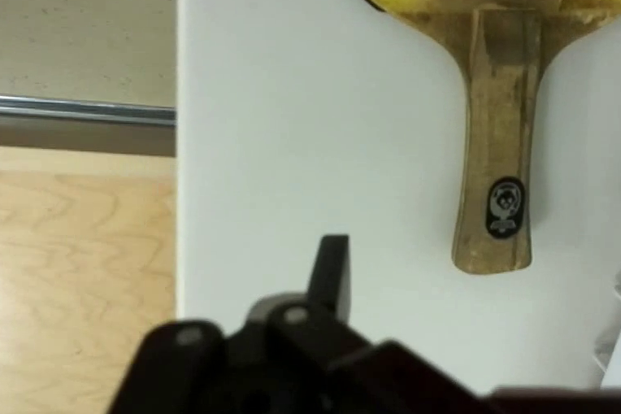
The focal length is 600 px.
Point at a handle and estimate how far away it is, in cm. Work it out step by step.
Position in the image: (492, 233)
Endpoints: (491, 272), (504, 9)
Apparent span = sqrt((504 - 491)^2 + (272 - 9)^2) = 263 px
Actual span ≈ 10.1 cm
Depth = focal length * actual span / apparent span = 600 * 10.1 / 263 = 23.0 cm
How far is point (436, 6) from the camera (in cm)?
20.5
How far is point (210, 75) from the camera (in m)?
0.210
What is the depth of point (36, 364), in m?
0.406
